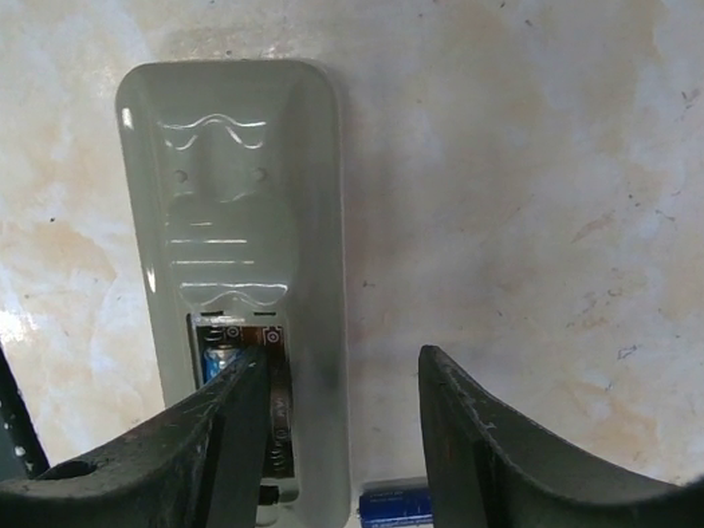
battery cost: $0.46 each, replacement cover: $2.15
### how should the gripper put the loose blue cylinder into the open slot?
line up its ends, then press gently

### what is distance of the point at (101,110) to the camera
143 mm.

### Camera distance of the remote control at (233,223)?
128 mm.

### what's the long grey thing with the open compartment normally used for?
controlling a device from a distance

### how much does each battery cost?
each battery costs $0.46.

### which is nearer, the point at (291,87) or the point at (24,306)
The point at (291,87).

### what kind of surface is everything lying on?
it's a shiny, cream and tan surface with a mottled, marble-like look.

